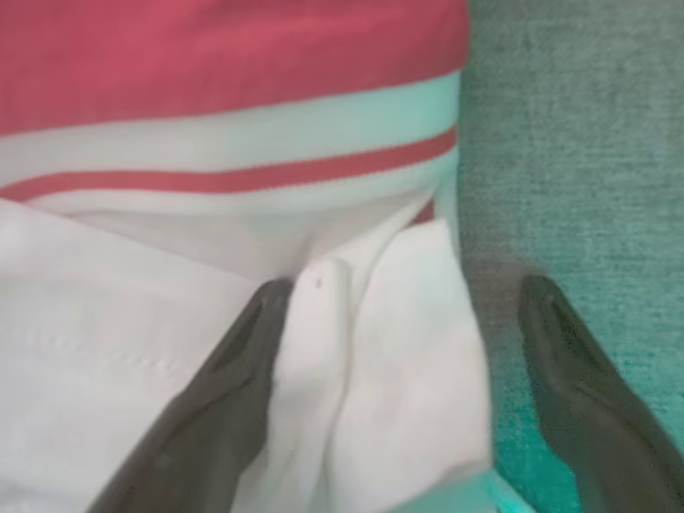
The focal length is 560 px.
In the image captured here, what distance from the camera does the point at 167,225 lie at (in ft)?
0.309

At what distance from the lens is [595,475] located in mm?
69

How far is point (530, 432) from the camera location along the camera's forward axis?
0.325ft

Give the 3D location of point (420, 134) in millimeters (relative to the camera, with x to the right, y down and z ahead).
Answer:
(12, -19, 84)

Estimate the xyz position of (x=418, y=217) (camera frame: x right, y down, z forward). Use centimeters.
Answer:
(1.2, -0.6, 9.0)

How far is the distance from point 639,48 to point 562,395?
5.8cm

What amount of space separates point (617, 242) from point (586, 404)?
0.106ft

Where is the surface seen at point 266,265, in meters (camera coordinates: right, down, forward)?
(-0.013, 0.002, 0.097)

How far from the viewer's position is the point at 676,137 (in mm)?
87

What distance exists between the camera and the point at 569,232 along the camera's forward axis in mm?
93

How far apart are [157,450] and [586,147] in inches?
3.08

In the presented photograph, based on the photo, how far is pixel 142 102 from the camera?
0.304 feet

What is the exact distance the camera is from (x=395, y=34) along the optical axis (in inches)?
3.17

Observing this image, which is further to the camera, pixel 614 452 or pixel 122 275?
pixel 122 275

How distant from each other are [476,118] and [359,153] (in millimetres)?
23

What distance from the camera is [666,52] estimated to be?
8.6 centimetres

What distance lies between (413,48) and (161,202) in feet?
0.151

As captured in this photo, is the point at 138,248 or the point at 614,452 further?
the point at 138,248

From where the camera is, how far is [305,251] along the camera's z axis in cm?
9.4
